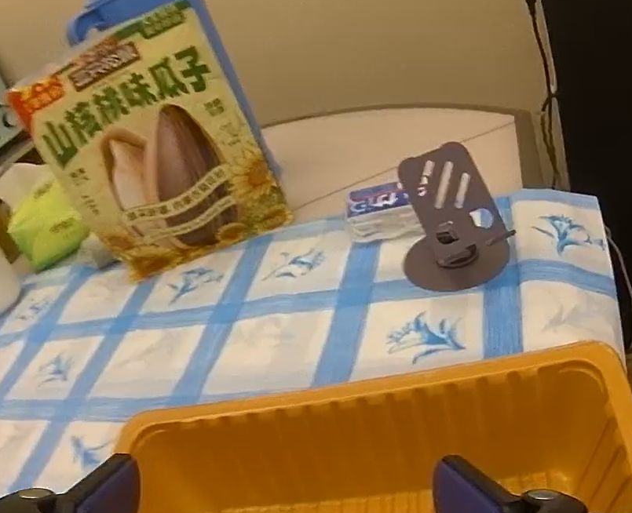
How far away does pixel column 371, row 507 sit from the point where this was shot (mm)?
Depth: 305mm.
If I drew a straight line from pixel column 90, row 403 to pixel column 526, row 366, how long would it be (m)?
About 0.364m.
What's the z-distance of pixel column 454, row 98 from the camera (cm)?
Close to 115.0cm.
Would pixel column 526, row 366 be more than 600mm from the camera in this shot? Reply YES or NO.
NO.
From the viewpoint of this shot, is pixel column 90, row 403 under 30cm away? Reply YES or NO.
NO.
